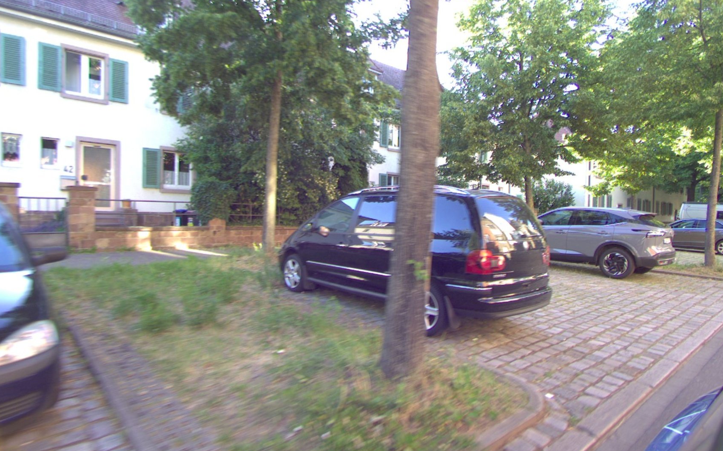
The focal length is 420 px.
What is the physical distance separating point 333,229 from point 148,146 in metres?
10.9

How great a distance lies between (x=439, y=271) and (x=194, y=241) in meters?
8.65

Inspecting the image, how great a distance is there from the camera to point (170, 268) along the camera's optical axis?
24.3ft

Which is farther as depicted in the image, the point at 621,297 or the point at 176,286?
the point at 621,297

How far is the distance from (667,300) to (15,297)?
984 centimetres

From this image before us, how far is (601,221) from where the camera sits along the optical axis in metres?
10.3

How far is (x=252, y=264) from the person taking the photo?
8485 mm

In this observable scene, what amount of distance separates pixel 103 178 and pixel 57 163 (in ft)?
4.36

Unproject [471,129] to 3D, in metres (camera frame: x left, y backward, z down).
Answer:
(-3.70, -14.41, -3.14)

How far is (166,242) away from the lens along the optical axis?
11.0 m

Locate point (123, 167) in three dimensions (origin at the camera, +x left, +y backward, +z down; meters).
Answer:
(8.00, -13.73, -1.86)

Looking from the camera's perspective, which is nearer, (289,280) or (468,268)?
(468,268)

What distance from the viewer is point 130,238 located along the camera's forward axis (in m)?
10.4

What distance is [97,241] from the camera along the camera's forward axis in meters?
9.88

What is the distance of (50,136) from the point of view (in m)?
12.4

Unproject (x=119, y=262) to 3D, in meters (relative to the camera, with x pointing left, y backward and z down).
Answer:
(4.74, -8.02, 0.70)

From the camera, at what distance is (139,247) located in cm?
1050

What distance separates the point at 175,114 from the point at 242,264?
3.79 meters

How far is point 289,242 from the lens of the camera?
7.27 metres

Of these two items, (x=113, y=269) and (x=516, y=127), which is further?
(x=516, y=127)

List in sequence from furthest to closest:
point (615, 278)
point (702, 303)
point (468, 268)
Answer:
point (615, 278) > point (702, 303) > point (468, 268)

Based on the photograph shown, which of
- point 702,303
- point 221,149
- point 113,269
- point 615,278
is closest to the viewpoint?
point 113,269

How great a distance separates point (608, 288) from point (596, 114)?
8.24 meters
